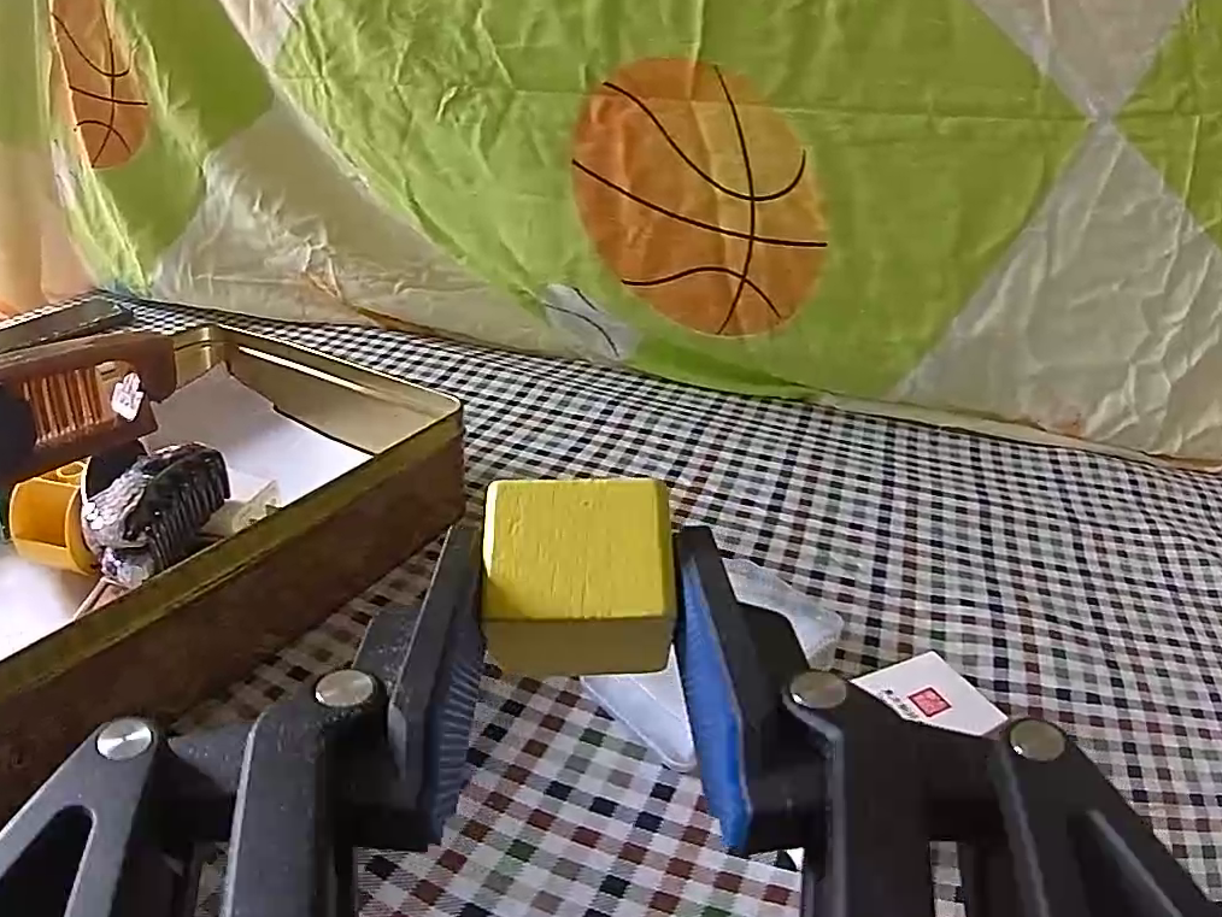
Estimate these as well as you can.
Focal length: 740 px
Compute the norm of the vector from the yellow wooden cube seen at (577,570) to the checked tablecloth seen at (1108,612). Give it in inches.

11.5

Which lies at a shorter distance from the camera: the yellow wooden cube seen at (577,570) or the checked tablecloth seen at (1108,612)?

yellow wooden cube

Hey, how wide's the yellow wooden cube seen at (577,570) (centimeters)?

2.8

